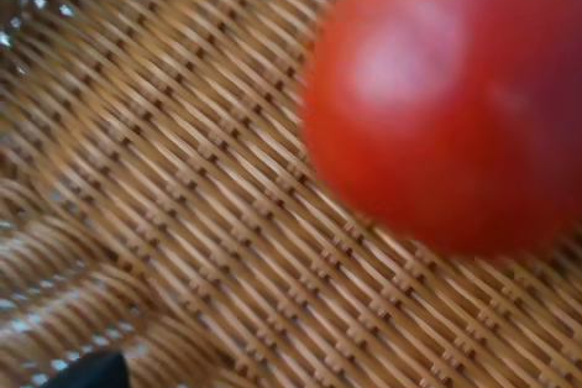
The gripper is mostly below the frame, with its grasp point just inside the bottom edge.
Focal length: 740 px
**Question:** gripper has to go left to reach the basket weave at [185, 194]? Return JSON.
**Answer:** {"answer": true}

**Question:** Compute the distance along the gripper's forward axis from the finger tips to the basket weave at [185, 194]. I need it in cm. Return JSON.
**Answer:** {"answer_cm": 11.5}

